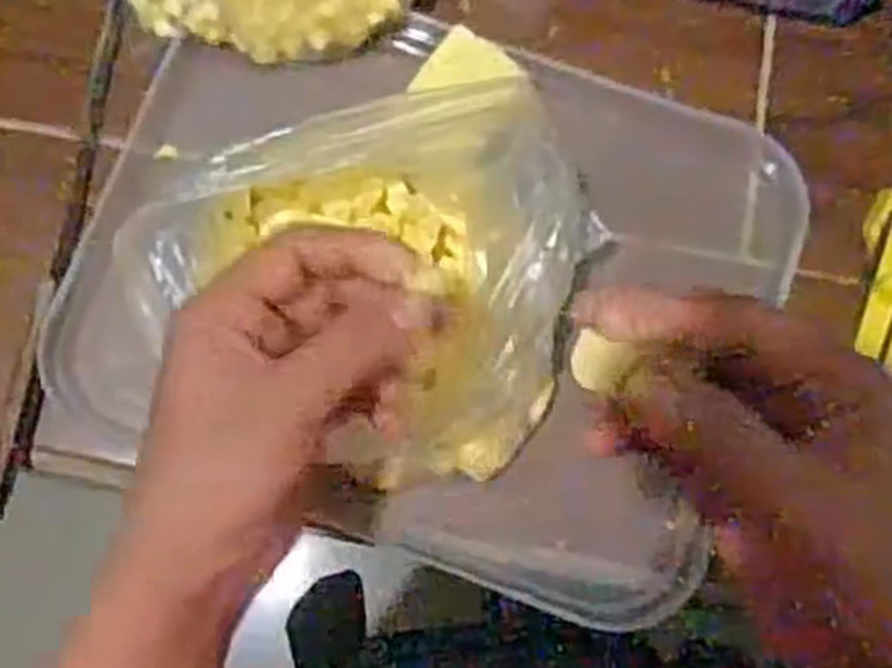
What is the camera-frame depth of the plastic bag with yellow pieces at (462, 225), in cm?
44.5
